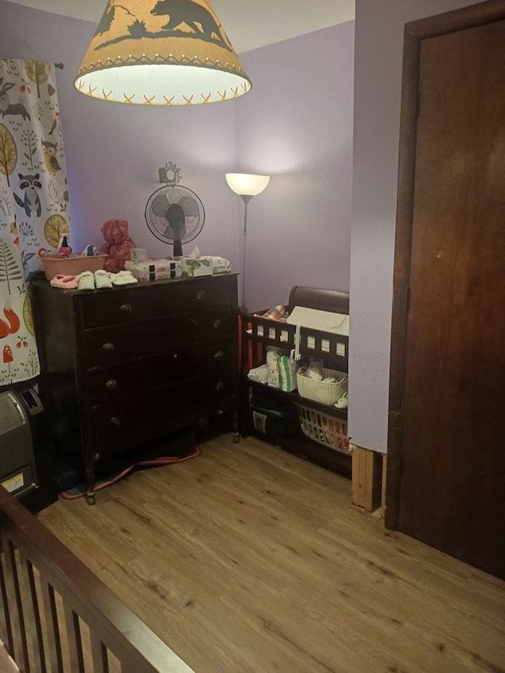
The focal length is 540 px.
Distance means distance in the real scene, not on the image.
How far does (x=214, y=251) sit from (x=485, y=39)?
2.17m

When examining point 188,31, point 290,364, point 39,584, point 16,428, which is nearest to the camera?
point 188,31

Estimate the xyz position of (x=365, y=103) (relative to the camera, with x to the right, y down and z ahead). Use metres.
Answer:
(0.46, -0.94, 2.21)

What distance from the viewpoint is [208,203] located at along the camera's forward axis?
3.59m

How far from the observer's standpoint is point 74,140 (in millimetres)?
2900

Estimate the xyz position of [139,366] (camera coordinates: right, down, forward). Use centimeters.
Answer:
(-58, 15, 277)

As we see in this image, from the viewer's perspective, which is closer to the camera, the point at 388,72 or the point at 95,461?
the point at 388,72

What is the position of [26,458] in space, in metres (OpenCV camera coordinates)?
(-1.04, 0.56, 2.51)

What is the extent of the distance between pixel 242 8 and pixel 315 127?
0.77 meters

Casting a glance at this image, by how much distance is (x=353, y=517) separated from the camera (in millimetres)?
2527

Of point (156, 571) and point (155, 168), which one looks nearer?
point (156, 571)

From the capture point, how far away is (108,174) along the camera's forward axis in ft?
10.1

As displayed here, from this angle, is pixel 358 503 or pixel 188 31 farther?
pixel 358 503

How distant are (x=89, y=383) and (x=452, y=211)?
1764 mm

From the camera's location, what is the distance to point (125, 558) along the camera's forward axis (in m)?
2.27

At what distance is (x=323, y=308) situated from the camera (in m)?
3.21

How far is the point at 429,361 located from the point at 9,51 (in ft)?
7.87

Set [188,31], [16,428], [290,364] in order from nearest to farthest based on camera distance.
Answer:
[188,31]
[16,428]
[290,364]

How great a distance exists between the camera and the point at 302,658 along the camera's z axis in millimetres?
1771

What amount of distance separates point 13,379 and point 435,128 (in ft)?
7.25

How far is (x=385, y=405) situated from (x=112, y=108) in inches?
85.2

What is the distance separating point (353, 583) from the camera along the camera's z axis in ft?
6.91

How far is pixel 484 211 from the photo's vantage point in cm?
191
